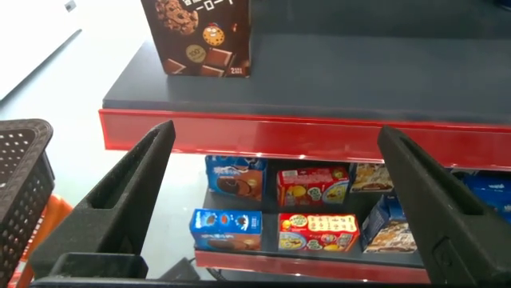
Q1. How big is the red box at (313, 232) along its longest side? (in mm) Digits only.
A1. 145

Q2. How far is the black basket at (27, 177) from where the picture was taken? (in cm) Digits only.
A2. 25.9

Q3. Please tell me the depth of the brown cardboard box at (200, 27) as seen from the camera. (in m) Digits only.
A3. 0.225

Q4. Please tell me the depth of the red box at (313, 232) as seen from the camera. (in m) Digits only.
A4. 0.479

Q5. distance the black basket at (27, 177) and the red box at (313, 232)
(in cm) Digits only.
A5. 42.1

